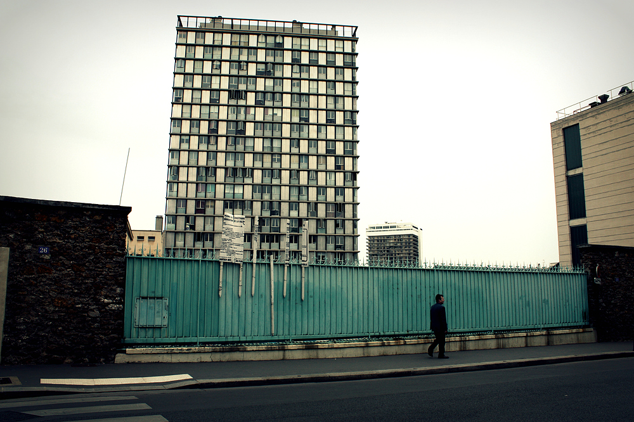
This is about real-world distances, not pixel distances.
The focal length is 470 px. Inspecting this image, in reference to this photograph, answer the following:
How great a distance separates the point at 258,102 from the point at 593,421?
77.1 metres

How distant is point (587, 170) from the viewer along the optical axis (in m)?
56.9

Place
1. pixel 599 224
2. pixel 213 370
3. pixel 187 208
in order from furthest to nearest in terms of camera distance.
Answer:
pixel 187 208 → pixel 599 224 → pixel 213 370

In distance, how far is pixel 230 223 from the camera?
34.6ft

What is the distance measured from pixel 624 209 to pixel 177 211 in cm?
5992

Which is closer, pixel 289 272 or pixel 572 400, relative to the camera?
pixel 572 400

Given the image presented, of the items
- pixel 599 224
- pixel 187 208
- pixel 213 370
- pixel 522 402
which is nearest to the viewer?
pixel 522 402

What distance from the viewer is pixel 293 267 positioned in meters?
11.3

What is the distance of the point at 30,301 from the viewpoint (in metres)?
9.04

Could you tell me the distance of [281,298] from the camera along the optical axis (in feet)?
36.2

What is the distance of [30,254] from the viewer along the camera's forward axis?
9.17m

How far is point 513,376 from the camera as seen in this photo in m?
9.07

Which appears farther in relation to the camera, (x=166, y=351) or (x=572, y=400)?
(x=166, y=351)

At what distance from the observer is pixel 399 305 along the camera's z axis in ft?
40.8

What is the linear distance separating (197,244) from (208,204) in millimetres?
6532

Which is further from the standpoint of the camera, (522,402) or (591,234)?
(591,234)

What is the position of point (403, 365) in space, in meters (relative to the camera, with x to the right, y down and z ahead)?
(1.86, 3.31, 10.05)

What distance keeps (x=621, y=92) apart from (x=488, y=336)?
54.7m

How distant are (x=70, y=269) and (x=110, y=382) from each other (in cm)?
287

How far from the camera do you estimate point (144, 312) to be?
9852 millimetres

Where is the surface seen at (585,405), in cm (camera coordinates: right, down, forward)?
(367, 265, 640)

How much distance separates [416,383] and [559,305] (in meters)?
9.56

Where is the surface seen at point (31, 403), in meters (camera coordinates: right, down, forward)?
(-3.82, 2.58, 6.27)
